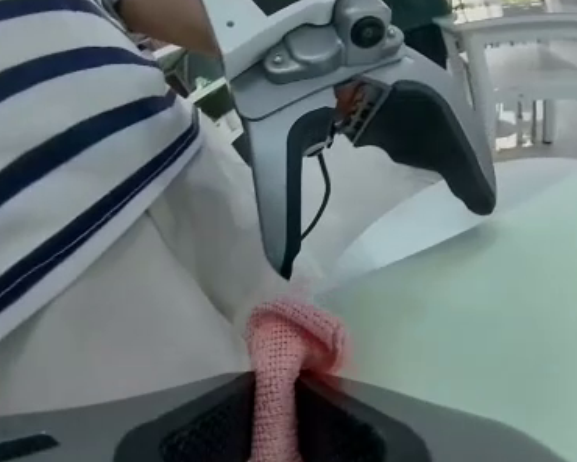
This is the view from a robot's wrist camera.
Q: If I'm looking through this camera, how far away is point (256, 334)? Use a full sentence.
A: From the lens, point (256, 334) is about 10.3 centimetres away.
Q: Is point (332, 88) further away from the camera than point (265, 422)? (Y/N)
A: Y
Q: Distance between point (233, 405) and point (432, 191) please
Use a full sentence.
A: The straight-line distance between point (233, 405) and point (432, 191) is 28.4 centimetres.
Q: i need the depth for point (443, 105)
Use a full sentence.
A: Point (443, 105) is at a depth of 11.6 centimetres.
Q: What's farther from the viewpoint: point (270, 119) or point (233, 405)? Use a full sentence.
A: Measured from the camera, the farther of point (270, 119) and point (233, 405) is point (270, 119).
